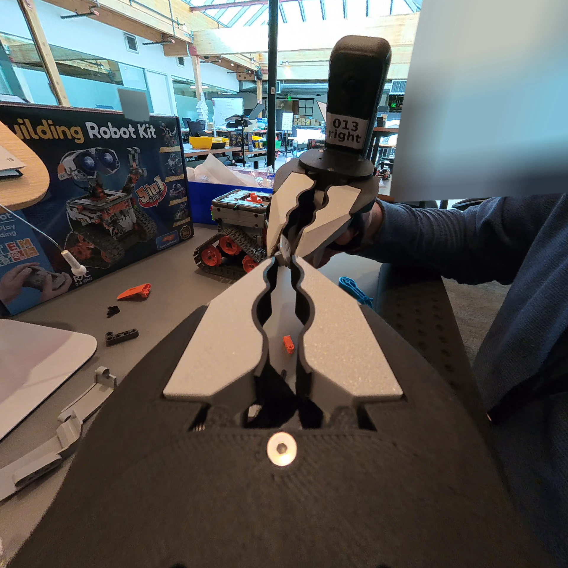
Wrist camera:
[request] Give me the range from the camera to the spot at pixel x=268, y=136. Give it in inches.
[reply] It's 58.9 in away.
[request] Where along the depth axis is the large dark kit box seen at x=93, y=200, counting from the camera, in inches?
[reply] I'd say 13.3 in.
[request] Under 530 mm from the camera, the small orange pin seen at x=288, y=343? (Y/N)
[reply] Y
